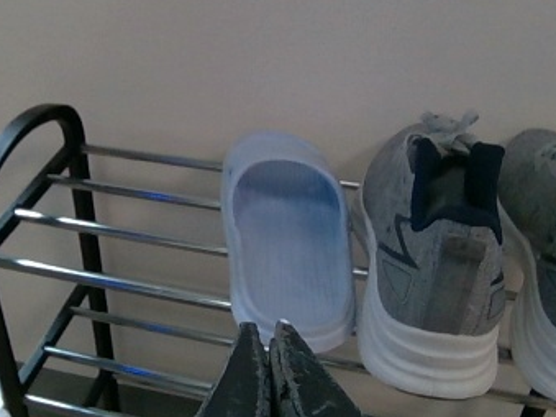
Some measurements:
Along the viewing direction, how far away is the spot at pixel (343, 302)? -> Roughly 41.7 cm
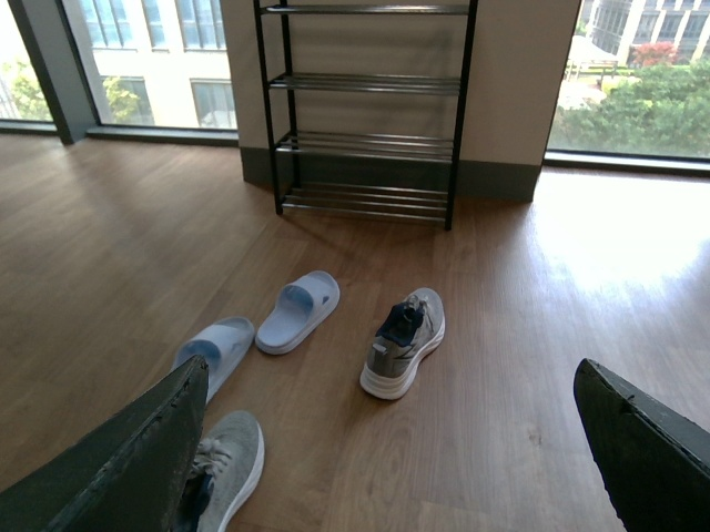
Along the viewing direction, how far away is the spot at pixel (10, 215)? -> Roughly 133.1 cm
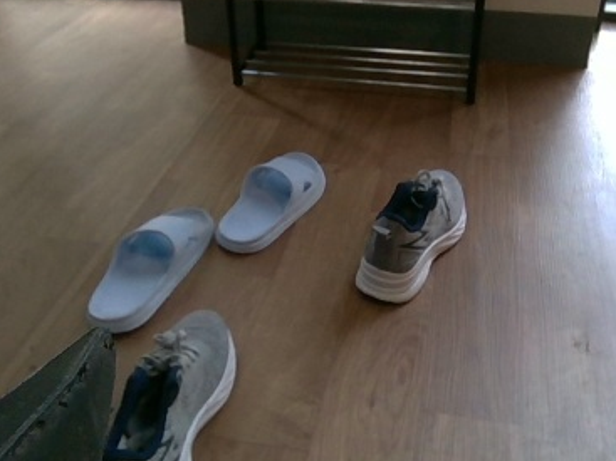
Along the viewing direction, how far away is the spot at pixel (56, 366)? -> Roughly 8.9 cm
